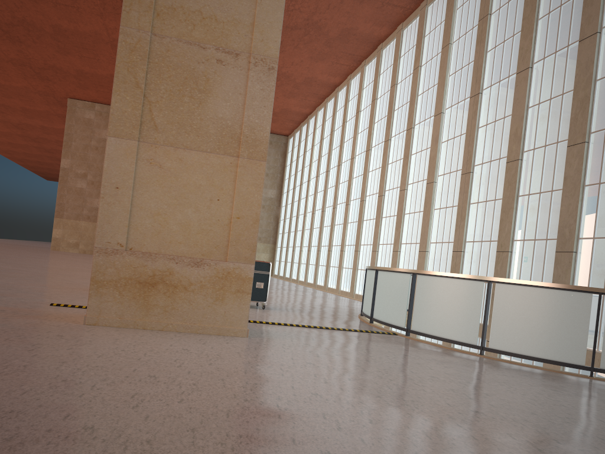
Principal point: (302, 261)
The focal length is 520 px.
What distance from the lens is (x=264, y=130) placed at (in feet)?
34.2

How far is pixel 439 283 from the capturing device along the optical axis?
1279cm

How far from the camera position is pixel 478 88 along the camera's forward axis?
23100mm

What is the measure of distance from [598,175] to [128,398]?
15783mm

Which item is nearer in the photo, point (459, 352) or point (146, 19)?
point (146, 19)

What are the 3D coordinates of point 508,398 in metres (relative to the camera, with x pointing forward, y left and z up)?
(7.48, -2.95, -1.96)

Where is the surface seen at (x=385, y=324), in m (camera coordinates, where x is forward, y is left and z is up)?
(14.76, -2.34, -1.78)

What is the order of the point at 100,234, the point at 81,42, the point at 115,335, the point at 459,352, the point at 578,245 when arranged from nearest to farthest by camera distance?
the point at 115,335 → the point at 100,234 → the point at 459,352 → the point at 578,245 → the point at 81,42

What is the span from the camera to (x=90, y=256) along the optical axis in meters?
53.5

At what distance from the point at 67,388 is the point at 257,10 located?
8111 mm

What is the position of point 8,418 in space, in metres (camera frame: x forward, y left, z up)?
(4.38, 2.46, -1.31)

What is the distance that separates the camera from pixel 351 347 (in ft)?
34.8

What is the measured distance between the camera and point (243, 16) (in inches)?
405

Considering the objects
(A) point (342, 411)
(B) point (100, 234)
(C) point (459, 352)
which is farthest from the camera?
(C) point (459, 352)

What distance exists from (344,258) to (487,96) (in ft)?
60.1

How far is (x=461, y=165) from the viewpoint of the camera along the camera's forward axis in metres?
24.1

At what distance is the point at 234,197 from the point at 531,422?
21.5 feet

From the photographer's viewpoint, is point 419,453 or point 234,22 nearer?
point 419,453

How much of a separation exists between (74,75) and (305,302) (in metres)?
41.6

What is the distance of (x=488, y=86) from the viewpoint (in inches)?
889

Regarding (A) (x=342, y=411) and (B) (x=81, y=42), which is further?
(B) (x=81, y=42)

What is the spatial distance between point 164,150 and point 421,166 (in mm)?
20426

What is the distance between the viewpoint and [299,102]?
51194 millimetres
